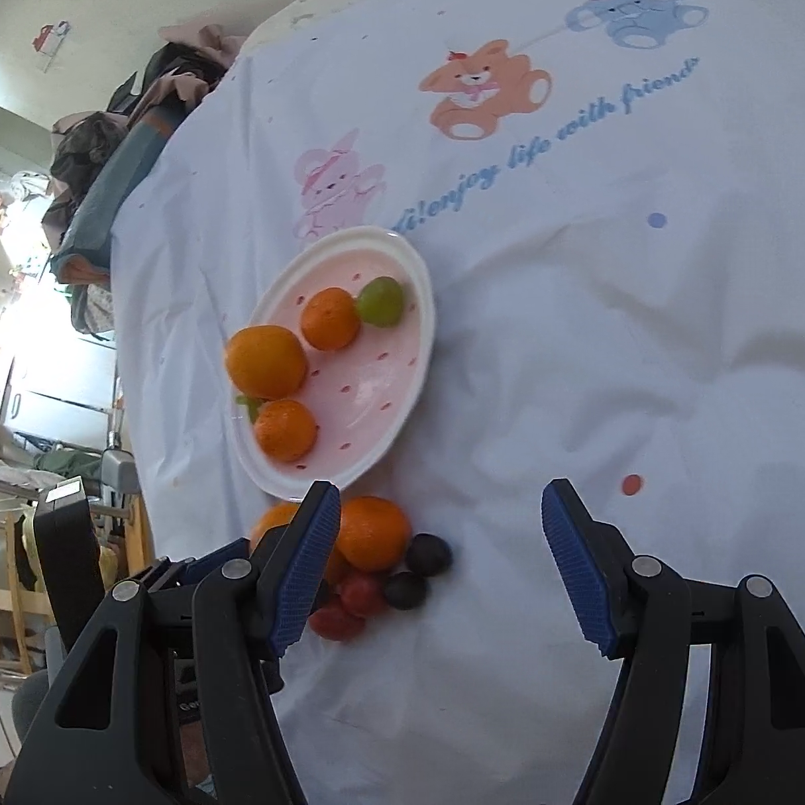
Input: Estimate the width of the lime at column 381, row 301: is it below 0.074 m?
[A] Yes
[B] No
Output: [A] Yes
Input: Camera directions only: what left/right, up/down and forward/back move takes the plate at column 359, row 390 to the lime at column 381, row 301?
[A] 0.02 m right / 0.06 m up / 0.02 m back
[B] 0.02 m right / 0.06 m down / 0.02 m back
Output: [A] 0.02 m right / 0.06 m up / 0.02 m back
